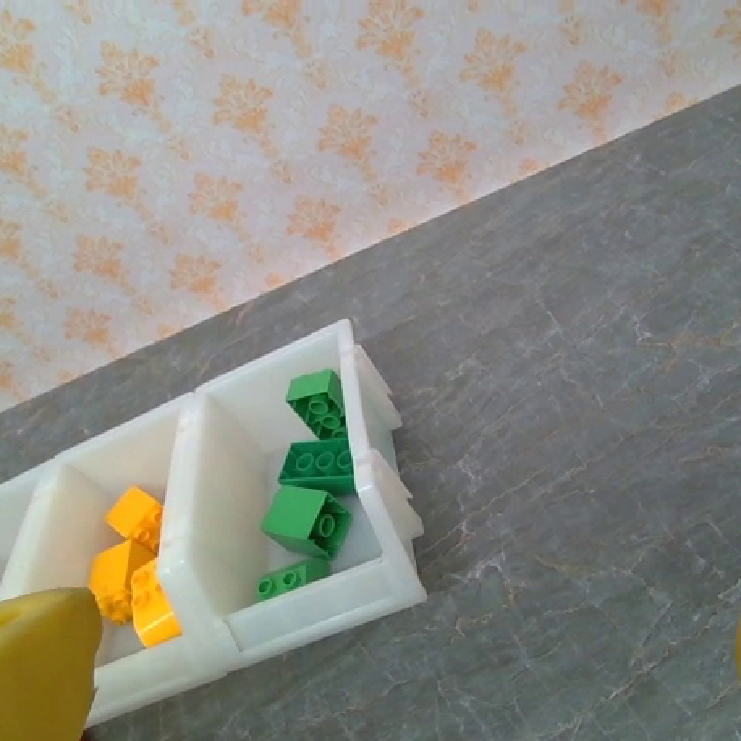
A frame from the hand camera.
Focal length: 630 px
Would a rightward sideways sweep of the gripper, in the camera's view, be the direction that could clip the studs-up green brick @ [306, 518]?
No

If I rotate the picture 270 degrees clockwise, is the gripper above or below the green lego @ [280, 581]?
Above

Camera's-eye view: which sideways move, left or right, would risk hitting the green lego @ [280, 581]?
Left

